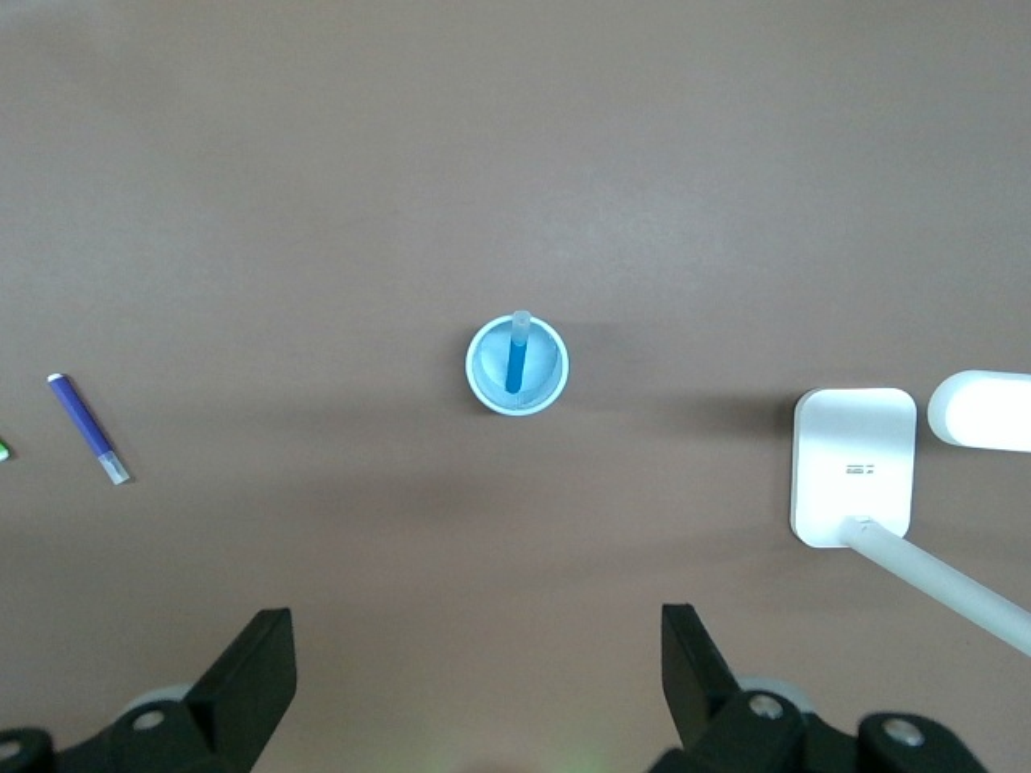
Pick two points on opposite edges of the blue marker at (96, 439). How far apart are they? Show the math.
True span ≈ 13.4 cm
Opposite edges: (54, 373), (123, 482)
Span in the image = sqrt((123 - 54)^2 + (482 - 373)^2) = 129 px
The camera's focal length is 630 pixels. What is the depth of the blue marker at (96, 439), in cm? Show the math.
Depth = focal length * true span / span in the image = 630 * 13.4 / 129 = 65.4 cm
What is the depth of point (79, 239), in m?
0.639
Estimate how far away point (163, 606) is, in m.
0.690
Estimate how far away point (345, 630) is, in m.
0.687
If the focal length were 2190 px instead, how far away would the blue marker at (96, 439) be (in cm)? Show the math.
Depth = focal length * true span / span in the image = 2190 * 13.4 / 129 = 227.5 cm
